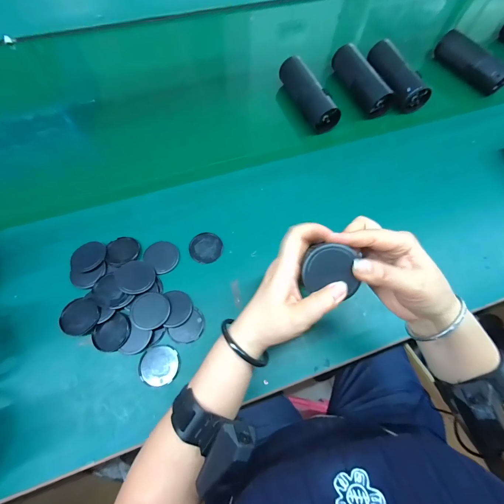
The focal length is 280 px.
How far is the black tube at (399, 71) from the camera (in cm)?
56.7
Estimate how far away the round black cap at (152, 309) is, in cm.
36.7
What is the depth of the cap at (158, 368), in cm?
35.1
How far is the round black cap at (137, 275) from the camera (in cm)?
38.4
